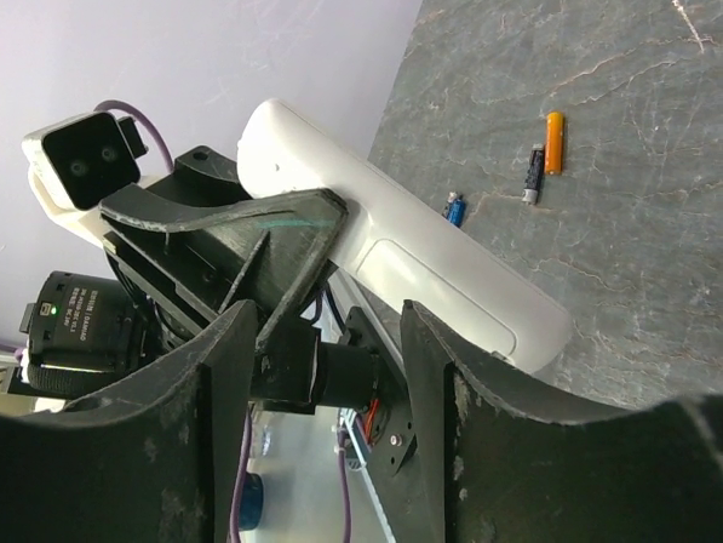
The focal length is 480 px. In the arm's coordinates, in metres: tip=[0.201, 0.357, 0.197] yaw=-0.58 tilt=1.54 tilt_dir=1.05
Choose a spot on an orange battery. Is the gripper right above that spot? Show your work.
Orange battery: pixel (555, 139)
Going straight down, the gripper lands at: (701, 387)
Offset right in the picture: about -0.010 m
Offset up in the picture: about 0.173 m
Picture right, in the arm's axes = (cos(yaw), sin(yaw)) = (cos(-0.58), sin(-0.58)) = (0.836, -0.548)
Picture up, in the arm's axes = (-sin(yaw), cos(yaw)) = (0.548, 0.836)
Move = offset right * picture right + offset up * picture up = -0.010 * (0.836, -0.548) + 0.173 * (0.548, 0.836) = (0.086, 0.150) m
Goal = tip + move = (0.201, 0.357) + (0.086, 0.150) = (0.287, 0.507) m
Distance to move = sqrt(0.086^2 + 0.150^2) = 0.173 m
Lined up (within 0.02 m)? 0.173 >= 0.02, so no
